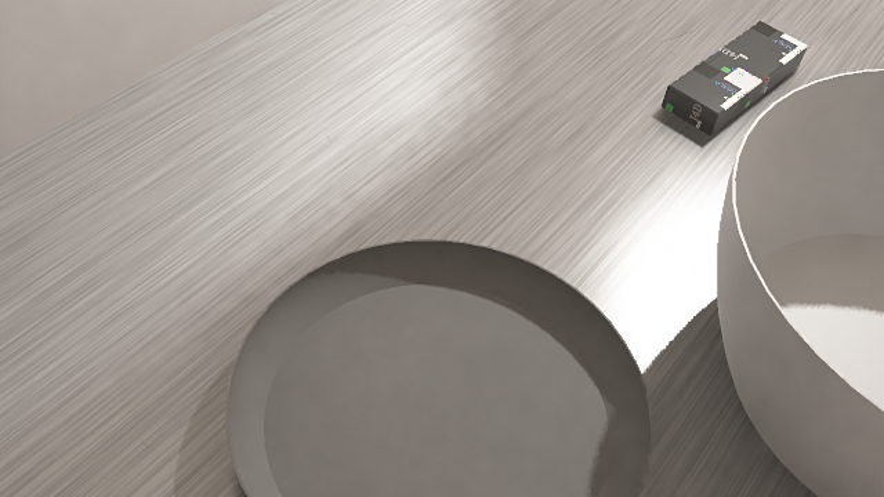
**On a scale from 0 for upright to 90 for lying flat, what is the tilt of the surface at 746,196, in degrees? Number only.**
16

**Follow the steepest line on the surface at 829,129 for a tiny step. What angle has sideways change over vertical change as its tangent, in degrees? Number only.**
12

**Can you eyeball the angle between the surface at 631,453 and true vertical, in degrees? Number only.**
44

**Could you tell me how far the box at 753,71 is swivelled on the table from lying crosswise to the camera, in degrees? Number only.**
46

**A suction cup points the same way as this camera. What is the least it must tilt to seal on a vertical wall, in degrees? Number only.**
48

